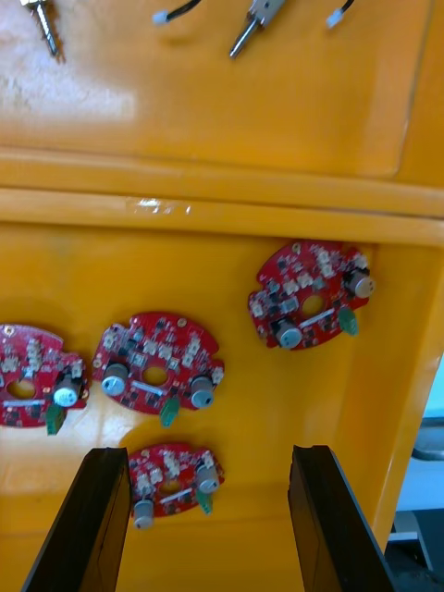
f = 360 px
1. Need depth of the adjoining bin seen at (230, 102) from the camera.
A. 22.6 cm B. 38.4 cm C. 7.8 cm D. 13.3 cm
A
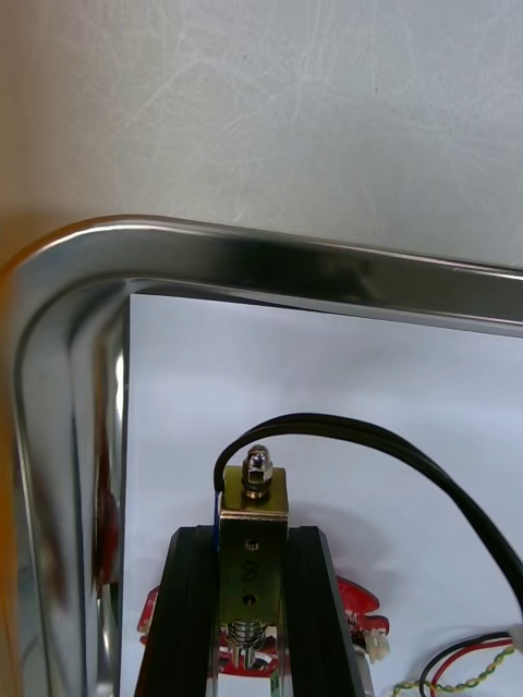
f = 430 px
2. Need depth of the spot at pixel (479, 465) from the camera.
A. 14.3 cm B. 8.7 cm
A
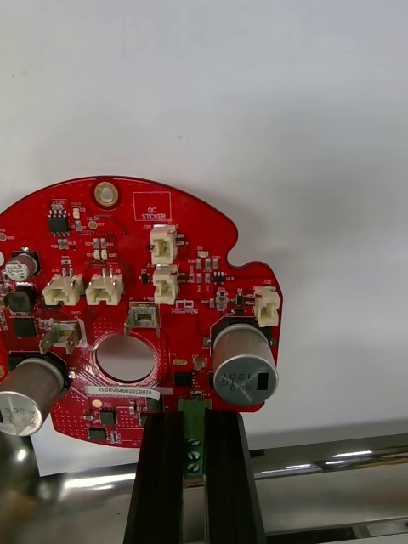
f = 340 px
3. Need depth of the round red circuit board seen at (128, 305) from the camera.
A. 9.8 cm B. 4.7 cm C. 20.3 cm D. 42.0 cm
A
